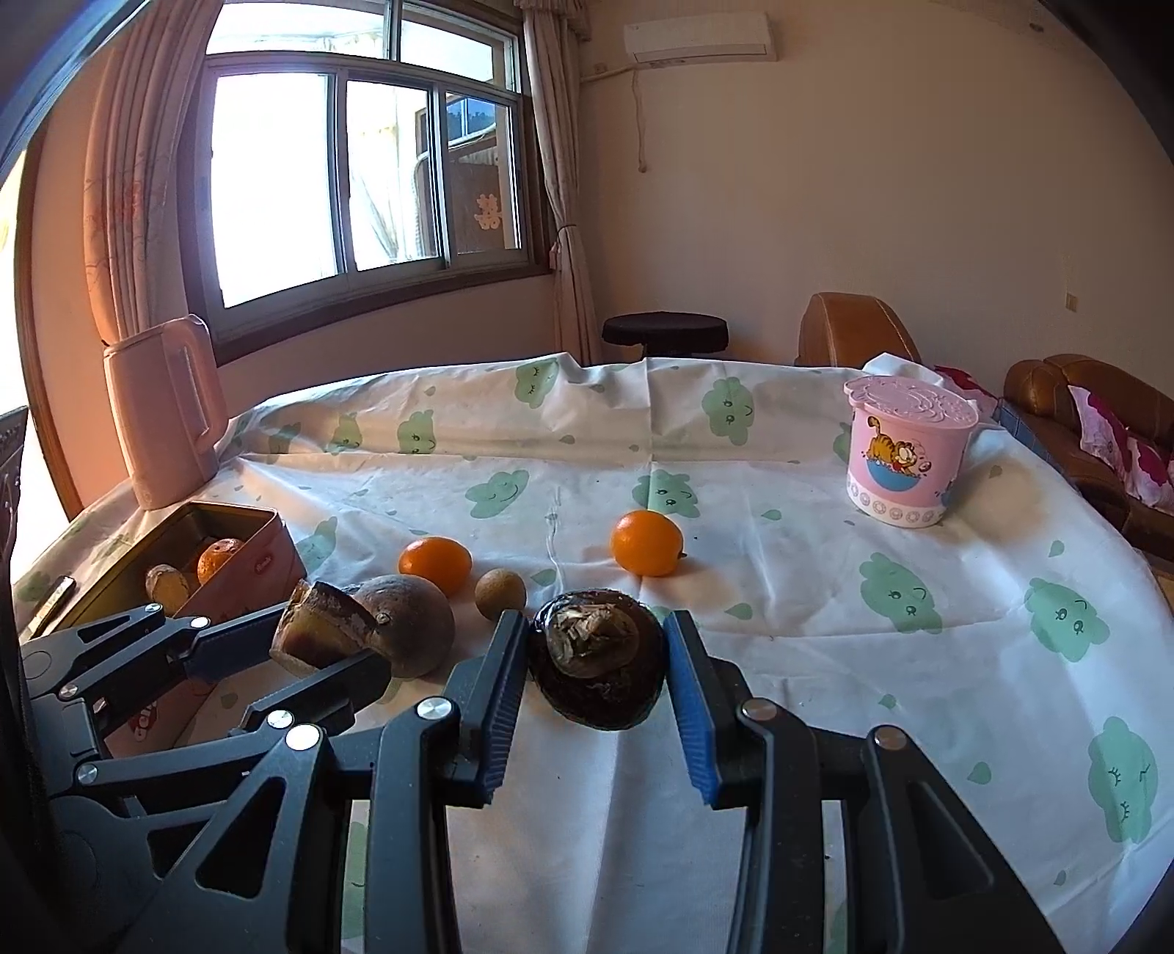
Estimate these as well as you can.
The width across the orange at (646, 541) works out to 0.039 meters.
